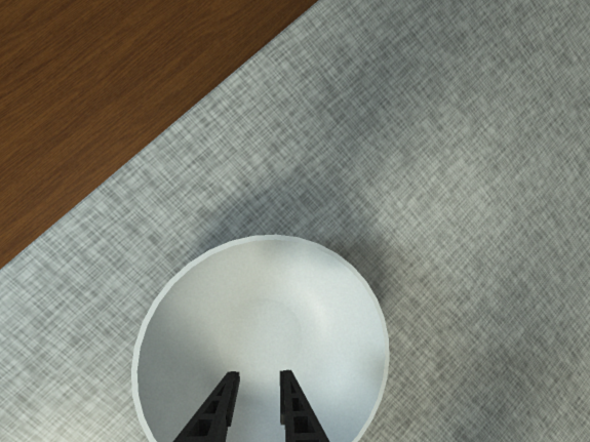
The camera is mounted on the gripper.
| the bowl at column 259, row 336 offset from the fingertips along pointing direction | 7.5 centimetres |
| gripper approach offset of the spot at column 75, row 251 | 6.3 centimetres |
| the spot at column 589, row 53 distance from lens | 29.7 centimetres |
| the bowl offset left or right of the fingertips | 0.5 centimetres left |
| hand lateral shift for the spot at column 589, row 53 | 29.9 centimetres right |
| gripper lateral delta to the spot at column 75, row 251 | 12.2 centimetres left |
